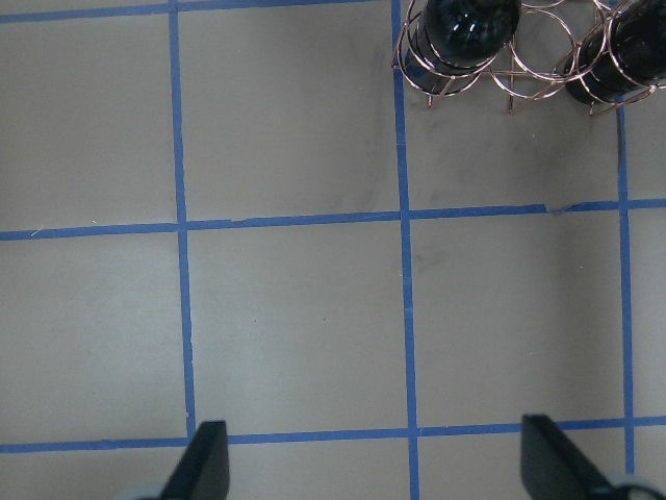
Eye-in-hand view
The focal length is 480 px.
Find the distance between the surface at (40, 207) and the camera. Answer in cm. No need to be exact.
Approx. 54cm
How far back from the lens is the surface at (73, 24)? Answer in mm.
Approx. 531mm
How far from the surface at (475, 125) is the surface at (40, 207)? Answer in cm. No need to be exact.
Approx. 49cm
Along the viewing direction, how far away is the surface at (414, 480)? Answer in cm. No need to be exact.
Approx. 54cm
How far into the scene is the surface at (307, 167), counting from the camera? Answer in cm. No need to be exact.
Approx. 53cm
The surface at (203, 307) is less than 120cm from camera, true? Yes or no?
Yes
